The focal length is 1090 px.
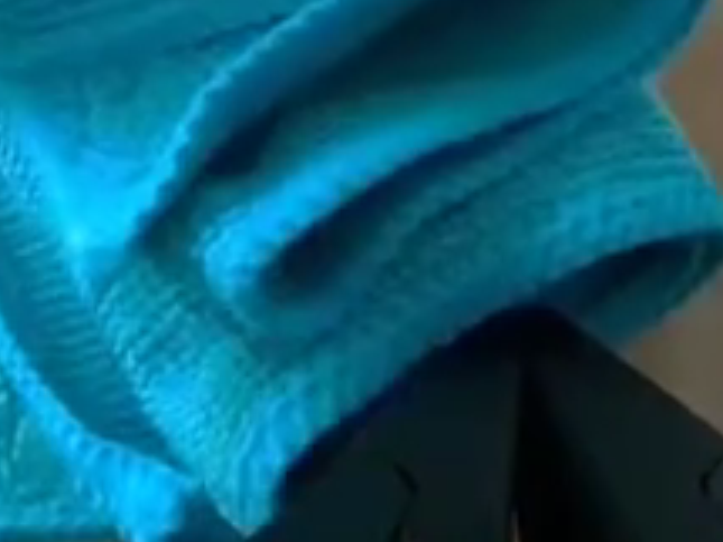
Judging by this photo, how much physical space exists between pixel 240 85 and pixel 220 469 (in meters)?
0.032

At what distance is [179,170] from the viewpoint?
0.307 ft

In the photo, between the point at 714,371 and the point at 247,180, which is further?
the point at 714,371

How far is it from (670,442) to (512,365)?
0.70 inches

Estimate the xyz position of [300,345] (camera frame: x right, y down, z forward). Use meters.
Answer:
(-0.005, 0.006, 0.093)

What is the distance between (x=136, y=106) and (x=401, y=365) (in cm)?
3.3

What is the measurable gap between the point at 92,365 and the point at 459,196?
1.54 inches

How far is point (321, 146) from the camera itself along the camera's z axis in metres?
0.093

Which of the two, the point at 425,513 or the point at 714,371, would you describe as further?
the point at 714,371

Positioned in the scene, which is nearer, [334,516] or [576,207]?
[334,516]

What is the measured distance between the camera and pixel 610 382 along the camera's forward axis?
8.6cm

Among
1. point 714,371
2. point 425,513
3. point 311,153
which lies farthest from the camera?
point 714,371

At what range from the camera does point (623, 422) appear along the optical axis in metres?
0.078

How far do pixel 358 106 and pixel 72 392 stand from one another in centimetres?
3.9

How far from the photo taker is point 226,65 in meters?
0.095

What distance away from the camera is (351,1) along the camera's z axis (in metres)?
0.091

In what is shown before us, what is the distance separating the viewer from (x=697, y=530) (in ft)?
0.207

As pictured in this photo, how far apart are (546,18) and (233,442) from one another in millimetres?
46

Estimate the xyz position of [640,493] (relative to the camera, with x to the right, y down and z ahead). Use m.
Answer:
(0.017, 0.014, 0.068)

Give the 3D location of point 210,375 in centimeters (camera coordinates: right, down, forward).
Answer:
(-1.3, 0.9, 9.5)

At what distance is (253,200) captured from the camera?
92mm

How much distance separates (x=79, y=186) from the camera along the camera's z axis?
10.0 cm

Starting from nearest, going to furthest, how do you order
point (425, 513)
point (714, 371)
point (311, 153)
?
point (425, 513), point (311, 153), point (714, 371)
